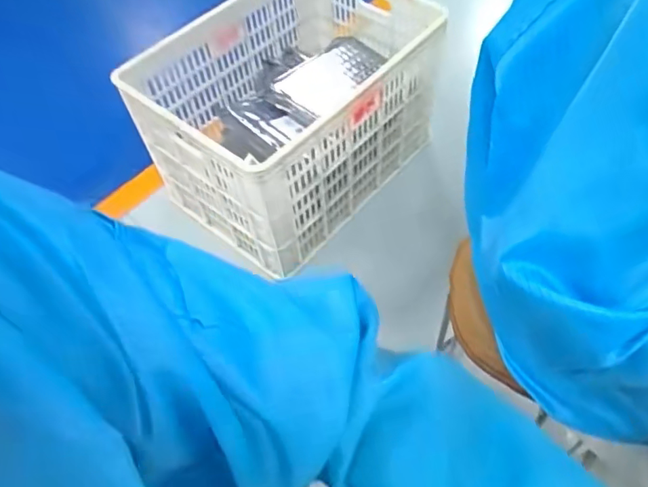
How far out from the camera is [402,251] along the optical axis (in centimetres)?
158.4

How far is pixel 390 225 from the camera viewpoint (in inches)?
62.13

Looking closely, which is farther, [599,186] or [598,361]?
[598,361]

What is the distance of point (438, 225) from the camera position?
1540 mm

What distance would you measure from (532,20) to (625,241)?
0.160 m

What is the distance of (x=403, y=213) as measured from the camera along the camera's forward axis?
1.558 metres

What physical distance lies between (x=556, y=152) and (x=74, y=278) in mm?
279

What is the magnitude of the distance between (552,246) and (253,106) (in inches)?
44.26

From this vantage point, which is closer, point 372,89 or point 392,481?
point 392,481

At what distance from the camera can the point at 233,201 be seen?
120.6 centimetres

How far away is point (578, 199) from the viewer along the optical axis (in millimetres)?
320

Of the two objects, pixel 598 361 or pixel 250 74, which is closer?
pixel 598 361

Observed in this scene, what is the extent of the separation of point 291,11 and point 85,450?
1460mm

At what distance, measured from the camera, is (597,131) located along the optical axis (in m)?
0.304

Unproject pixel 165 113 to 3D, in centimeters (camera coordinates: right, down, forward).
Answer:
(-32.3, -26.6, 111.3)

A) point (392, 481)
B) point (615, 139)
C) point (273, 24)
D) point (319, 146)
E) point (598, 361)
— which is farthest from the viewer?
point (273, 24)

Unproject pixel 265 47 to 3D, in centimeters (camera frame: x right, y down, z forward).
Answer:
(-15.8, -53.4, 146.6)

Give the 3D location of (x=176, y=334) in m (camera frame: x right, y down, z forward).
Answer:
(-0.062, 0.039, 0.231)

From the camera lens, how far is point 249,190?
1137mm

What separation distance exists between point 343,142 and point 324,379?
3.169ft

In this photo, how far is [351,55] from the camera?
1.374m

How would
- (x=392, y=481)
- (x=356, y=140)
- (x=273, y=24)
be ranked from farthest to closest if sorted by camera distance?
(x=273, y=24)
(x=356, y=140)
(x=392, y=481)

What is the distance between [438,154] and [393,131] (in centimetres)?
18.3
